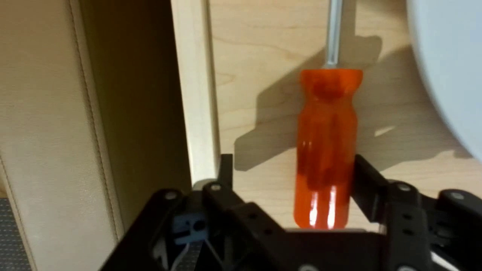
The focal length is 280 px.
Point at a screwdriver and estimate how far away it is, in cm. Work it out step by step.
Pixel: (327, 124)
Opposite edges: (300, 113), (355, 115)
Apparent size = √((355 - 300)² + (115 - 113)²) = 55 px
True size ≈ 2.7 cm
Distance = focal length × true size / apparent size = 280 × 2.7 / 55 = 13.7 cm
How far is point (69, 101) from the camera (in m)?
0.211
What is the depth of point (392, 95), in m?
0.146
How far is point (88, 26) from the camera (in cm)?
20.3
